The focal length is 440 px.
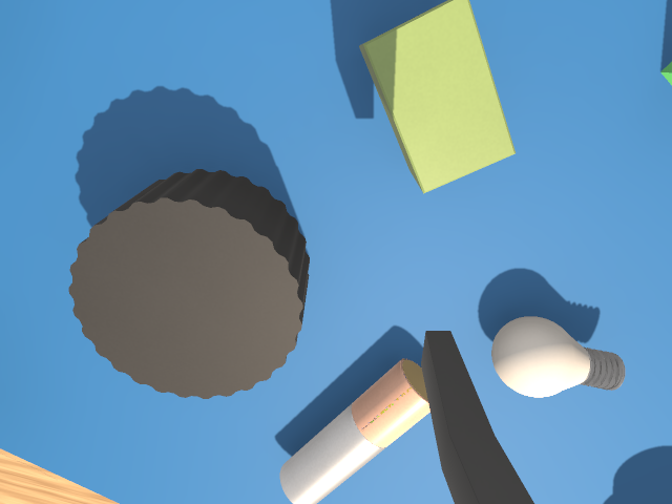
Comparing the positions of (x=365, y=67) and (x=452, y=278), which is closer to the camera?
(x=365, y=67)

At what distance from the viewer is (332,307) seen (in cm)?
14.4

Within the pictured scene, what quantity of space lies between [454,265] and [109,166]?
106mm

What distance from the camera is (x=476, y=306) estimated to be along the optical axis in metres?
0.144

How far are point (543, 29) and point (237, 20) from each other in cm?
7.7

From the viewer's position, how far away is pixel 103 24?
4.37 inches

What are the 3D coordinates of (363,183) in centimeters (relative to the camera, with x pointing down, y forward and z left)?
(-2.0, 12.7, -0.8)

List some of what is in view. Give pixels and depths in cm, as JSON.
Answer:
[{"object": "battery", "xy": [357, 435], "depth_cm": 14.5}, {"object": "bulb", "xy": [550, 359], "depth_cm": 12.5}, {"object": "cap", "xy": [193, 285], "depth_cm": 11.0}, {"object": "block", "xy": [439, 95], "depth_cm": 9.4}]

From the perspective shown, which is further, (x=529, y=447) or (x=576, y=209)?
(x=529, y=447)

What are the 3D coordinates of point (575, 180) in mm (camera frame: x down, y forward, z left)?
(-21, 126, -69)

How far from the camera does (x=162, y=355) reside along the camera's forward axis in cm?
11.9

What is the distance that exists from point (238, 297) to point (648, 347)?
0.138m

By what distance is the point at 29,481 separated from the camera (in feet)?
0.598

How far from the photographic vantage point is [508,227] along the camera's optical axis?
0.132m

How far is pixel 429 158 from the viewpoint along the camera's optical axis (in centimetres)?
10.0

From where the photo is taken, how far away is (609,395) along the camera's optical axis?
6.24 inches

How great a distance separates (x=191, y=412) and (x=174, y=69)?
118mm
